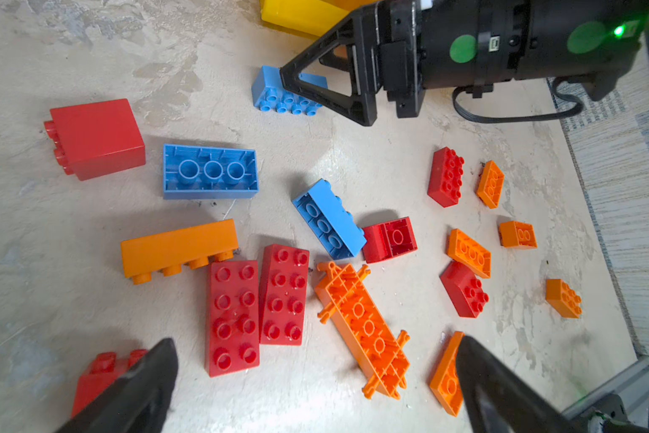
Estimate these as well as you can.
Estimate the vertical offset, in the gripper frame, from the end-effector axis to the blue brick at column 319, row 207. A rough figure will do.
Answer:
down 3 centimetres
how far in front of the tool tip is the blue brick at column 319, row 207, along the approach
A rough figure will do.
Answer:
13 centimetres
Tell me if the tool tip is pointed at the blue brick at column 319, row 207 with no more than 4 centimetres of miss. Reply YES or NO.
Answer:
YES
